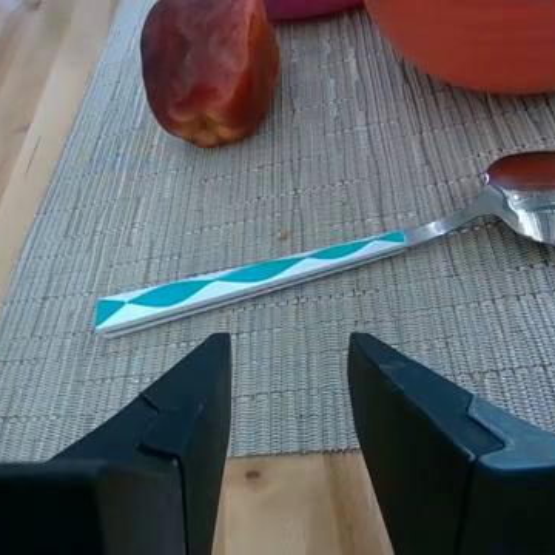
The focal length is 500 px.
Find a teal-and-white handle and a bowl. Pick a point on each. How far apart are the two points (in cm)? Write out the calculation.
Teal-and-white handle: pixel (130, 310), depth ≈ 19.0 cm
Bowl: pixel (494, 45), depth ≈ 16.3 cm
Difference in the image plane ≈ 15.4 cm
Depth difference = 19.0 − 16.3 = 2.7 cm
Distance = √(difference in the image plane² + depth difference²) = √(15.4² + 2.7²) = 15.6 cm
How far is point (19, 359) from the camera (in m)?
0.210
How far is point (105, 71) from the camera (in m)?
0.336
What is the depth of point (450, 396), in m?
0.075
